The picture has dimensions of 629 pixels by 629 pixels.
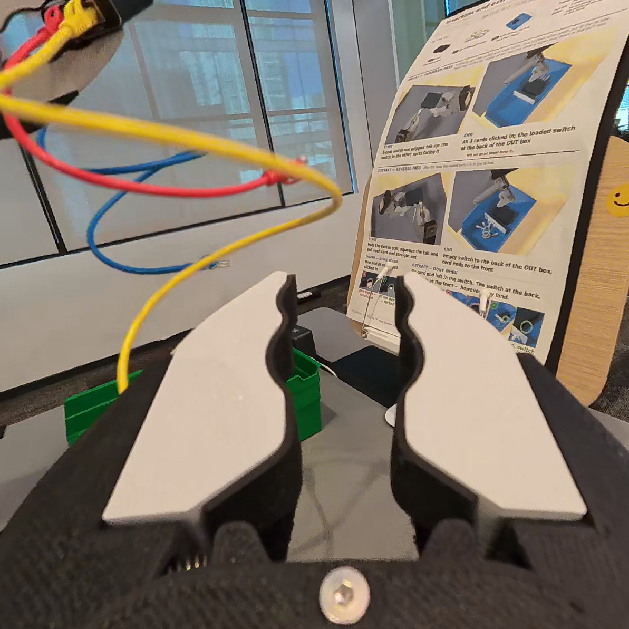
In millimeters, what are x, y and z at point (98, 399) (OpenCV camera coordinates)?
(-297, 115, 632)

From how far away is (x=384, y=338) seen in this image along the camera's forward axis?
0.50 m

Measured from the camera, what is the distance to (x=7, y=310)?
2.63m

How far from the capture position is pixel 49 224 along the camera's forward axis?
2690 mm

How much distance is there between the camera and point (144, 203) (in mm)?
2939

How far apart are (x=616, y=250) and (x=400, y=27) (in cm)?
378.1

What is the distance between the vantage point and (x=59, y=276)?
2.73 metres

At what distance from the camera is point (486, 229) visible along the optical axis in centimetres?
40.1

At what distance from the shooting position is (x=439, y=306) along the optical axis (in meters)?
0.11

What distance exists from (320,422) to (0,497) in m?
0.43

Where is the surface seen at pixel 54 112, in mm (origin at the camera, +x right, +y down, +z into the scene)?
(-111, -89, 192)

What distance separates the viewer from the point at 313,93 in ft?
11.13

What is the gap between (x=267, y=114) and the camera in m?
3.24

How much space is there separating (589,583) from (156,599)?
54mm

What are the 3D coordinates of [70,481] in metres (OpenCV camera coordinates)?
(-0.038, 0.026, 0.072)
